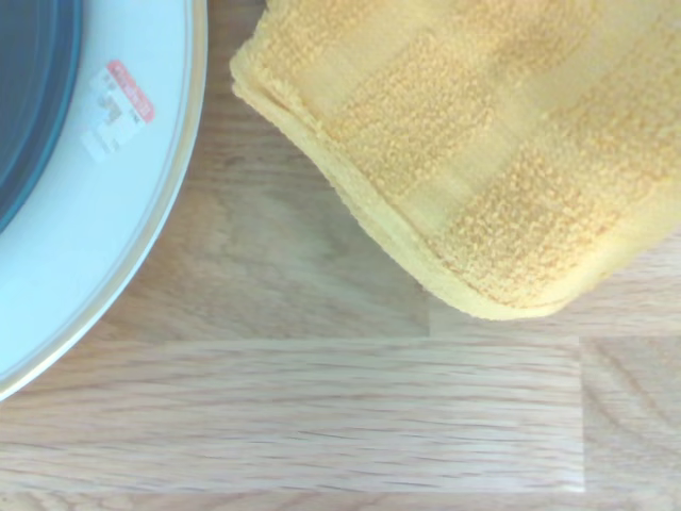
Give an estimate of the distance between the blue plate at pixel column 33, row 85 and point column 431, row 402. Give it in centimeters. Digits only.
16.5
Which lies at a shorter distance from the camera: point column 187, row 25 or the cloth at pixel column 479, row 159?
cloth at pixel column 479, row 159
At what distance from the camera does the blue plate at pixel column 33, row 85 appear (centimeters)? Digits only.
20.5
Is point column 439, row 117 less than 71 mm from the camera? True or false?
False
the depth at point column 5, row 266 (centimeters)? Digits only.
20.7
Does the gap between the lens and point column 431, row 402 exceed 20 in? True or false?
False
